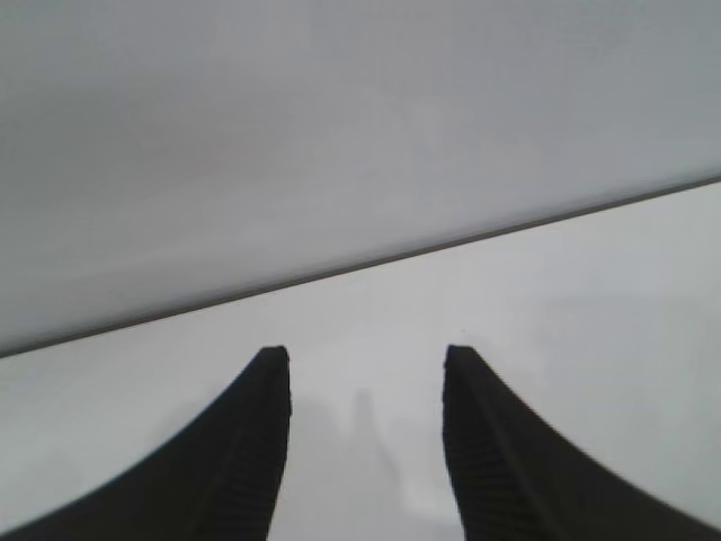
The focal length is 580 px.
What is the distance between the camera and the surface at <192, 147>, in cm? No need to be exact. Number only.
21
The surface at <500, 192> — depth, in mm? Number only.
299
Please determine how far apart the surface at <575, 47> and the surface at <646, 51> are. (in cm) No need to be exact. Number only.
3
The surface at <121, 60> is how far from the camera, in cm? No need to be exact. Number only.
17
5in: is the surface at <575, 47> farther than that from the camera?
Yes
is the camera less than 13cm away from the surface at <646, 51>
No
